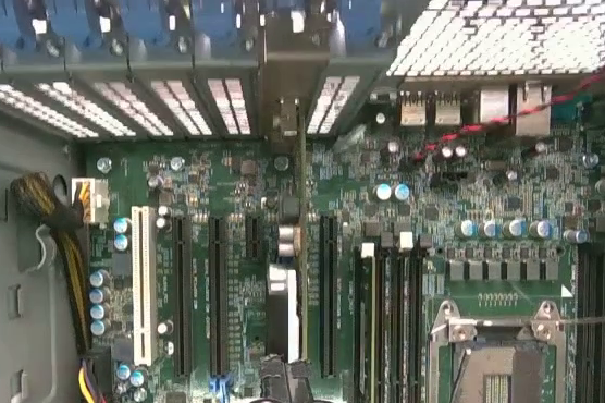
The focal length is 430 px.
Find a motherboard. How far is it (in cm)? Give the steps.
Position in the image: (426, 272)
Edges: (93, 287), (577, 287)
Size in pixels = 577 - 93 = 484 px
Real size ~ 27.0 cm
Depth = focal length * real size / size in pixels = 430 * 27.0 / 484 = 24.0 cm
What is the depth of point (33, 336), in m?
0.20
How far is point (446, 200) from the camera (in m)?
0.24
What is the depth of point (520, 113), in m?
0.20
